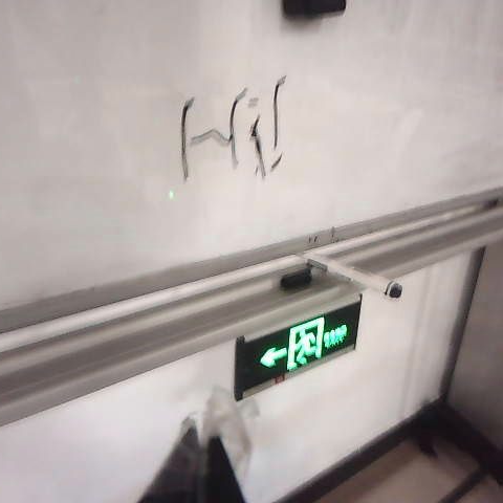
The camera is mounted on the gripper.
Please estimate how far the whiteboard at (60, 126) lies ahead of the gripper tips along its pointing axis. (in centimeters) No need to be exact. ~17 centimeters.
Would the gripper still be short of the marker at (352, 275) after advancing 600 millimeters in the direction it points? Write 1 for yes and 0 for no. 0
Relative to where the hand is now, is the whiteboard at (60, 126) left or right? Left.
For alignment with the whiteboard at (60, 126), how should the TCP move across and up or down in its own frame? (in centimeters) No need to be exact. 12 centimeters left, 10 centimeters up.
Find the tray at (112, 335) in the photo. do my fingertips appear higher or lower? Lower.
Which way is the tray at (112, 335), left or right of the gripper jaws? Left.
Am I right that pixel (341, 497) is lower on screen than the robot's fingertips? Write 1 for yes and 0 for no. 1.
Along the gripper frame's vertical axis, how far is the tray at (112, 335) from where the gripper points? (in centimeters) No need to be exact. 7 centimeters down.
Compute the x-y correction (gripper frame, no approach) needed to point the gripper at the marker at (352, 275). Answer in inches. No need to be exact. 5 inches right, 3 inches down.
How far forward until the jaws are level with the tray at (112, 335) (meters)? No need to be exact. ~0.17 meters.
